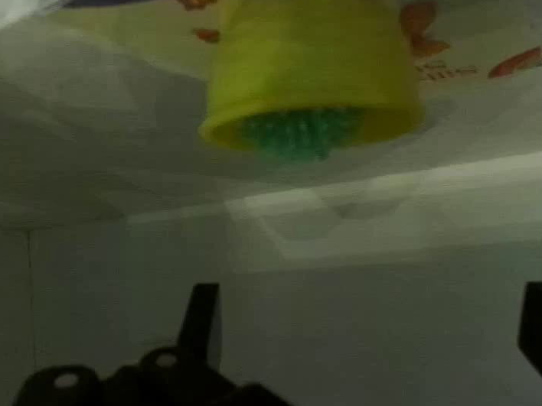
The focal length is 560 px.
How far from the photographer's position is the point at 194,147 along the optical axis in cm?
33.5

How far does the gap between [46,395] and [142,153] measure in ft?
0.81

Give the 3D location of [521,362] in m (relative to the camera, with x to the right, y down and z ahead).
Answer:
(0.202, 0.129, 0.449)

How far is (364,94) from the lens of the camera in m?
0.13

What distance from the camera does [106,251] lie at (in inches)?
27.75

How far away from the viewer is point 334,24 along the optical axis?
13.2 cm

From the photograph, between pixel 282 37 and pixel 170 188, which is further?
pixel 170 188

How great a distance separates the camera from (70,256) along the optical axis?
74.2cm

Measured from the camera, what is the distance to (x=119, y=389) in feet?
0.37

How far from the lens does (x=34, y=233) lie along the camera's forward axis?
2.561 ft

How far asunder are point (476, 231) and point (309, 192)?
16.2cm

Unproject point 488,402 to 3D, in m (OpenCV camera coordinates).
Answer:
(0.180, 0.166, 0.462)

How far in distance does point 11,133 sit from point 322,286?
34.6cm

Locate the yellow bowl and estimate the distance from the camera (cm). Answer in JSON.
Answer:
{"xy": [316, 57], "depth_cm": 12.8}

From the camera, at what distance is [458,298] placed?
1.558 ft

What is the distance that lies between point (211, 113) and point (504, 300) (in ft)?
1.27

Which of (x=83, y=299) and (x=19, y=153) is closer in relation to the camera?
(x=19, y=153)

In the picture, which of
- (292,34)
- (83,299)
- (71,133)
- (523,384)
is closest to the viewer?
(292,34)
